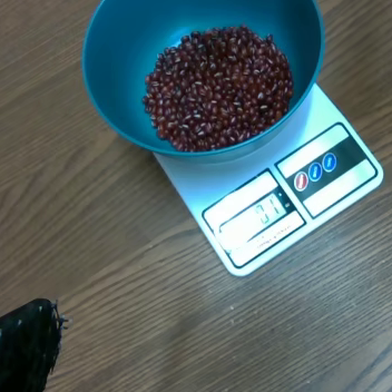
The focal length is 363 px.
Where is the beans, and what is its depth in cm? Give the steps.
Position in the image: (216, 86)
Opposite edges: (151, 119), (283, 54)
Span in the image = sqrt((283 - 151)^2 + (119 - 54)^2) = 147 px
True span ≈ 12.1 cm
Depth = focal length * true span / span in the image = 363 * 12.1 / 147 = 29.9 cm
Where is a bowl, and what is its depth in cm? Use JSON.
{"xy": [111, 102], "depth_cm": 26.5}
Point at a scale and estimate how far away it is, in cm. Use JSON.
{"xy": [195, 182], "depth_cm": 30.5}
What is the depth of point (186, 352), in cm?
29.1
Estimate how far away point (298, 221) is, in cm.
29.5
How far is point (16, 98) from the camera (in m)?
0.375
